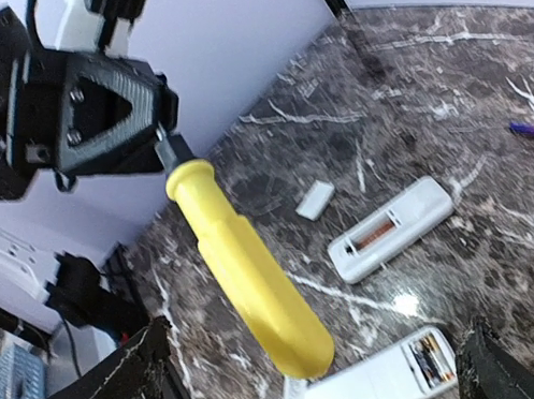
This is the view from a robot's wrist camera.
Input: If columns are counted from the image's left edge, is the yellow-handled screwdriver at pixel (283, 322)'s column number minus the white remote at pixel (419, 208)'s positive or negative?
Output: negative
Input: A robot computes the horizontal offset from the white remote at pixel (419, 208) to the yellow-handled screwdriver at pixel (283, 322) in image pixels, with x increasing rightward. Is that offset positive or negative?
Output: negative
